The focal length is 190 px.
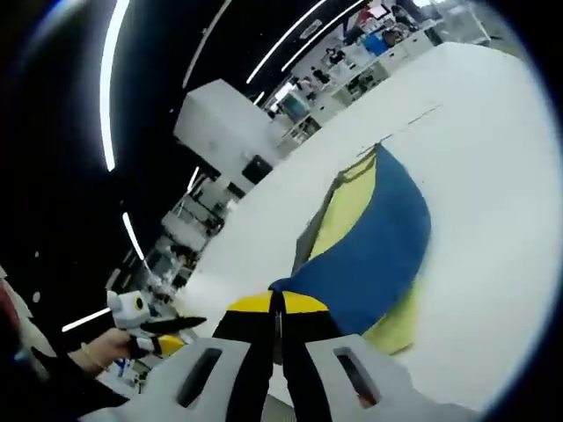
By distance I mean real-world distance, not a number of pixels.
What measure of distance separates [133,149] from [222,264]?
3.065 metres

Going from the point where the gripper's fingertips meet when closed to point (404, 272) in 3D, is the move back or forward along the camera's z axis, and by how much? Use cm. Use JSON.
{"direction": "forward", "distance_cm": 3.7}

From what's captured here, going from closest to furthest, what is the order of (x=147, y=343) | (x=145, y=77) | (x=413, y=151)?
(x=147, y=343)
(x=413, y=151)
(x=145, y=77)

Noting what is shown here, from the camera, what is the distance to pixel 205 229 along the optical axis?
657.5 cm

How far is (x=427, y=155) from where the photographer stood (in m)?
0.249

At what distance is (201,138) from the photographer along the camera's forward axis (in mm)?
3045

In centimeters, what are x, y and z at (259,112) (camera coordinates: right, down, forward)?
(-33.9, -189.9, 321.2)

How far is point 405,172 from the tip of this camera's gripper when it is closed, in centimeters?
26.4

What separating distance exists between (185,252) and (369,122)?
6.173m

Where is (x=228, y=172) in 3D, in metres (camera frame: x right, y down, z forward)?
(-0.948, -0.753, 3.450)

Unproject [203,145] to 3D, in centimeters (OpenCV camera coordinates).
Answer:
(-138.9, -124.9, 315.7)

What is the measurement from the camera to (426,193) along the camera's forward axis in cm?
21.8

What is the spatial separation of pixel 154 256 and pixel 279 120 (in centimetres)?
588.9

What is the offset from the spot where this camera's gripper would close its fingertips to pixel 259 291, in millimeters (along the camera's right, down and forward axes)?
(-59, 150, 322)

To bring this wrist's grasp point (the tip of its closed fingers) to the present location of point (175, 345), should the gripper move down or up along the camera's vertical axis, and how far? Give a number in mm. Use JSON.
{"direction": "down", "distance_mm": 147}

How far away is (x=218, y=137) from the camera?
2925mm

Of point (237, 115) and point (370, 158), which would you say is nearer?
point (370, 158)

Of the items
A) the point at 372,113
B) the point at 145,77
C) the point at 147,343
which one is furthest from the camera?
the point at 145,77

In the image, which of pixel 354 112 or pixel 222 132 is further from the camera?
pixel 222 132

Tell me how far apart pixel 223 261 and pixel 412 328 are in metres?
0.901

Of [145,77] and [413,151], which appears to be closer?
[413,151]

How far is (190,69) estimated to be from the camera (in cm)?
209.5

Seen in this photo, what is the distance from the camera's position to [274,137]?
3.150 metres

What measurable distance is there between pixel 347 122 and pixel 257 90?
20.008 ft

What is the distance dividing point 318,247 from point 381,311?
0.656 ft

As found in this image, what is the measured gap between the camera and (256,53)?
3318 millimetres

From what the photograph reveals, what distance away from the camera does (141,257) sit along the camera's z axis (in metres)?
5.263
